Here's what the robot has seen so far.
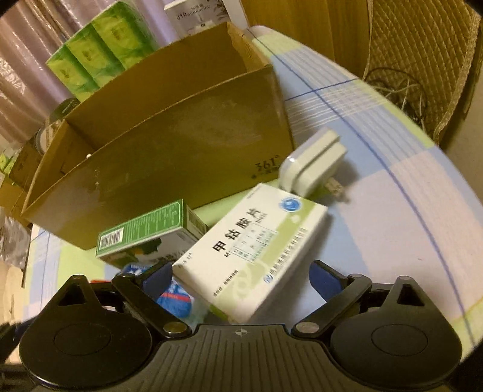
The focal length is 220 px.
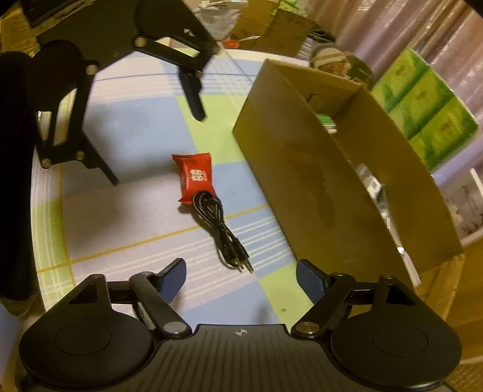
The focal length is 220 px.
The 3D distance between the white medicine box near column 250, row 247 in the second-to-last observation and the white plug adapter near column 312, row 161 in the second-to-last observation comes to 3.3 inches.
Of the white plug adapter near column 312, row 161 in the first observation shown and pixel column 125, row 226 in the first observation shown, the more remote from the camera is pixel column 125, row 226 in the first observation shown.
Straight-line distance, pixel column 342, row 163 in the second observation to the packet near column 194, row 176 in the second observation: 5.6 inches.
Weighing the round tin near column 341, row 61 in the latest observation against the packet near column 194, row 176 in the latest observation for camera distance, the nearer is the packet.
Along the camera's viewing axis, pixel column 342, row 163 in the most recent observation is 6.4 inches out.
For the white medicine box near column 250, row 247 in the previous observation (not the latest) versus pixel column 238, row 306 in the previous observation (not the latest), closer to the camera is pixel column 238, row 306 in the previous observation (not the latest).
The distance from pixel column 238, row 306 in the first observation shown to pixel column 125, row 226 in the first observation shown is 5.4 inches.
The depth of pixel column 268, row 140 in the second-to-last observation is 7.6 inches.
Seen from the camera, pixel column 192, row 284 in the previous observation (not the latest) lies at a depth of 5.7 inches.
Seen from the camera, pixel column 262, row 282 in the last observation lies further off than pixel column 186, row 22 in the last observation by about 3.8 inches.
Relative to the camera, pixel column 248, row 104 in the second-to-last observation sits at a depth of 6.2 inches.
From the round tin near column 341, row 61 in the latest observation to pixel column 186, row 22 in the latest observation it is 20.9 inches.
